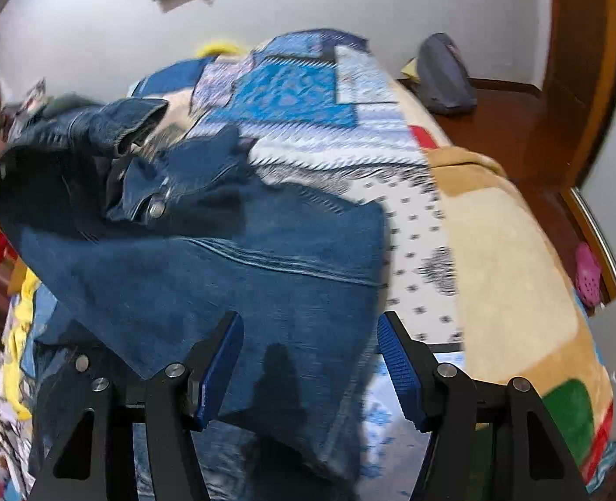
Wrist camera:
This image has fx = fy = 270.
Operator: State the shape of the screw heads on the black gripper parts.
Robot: The screw heads are round.
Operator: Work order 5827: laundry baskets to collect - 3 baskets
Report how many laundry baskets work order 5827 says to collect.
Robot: Work order 5827 says to collect 3 baskets.
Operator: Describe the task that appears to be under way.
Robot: A robot or hand-held gripper seems to be handling dark blue denim clothes, perhaps to sort or fold them.
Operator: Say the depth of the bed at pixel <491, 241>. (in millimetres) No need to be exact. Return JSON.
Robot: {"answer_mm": 214}
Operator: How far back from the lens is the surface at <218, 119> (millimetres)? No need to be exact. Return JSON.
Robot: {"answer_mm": 390}
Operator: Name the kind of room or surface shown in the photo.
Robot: It is an indoor room, with a bed-like surface covered in patterned fabric.
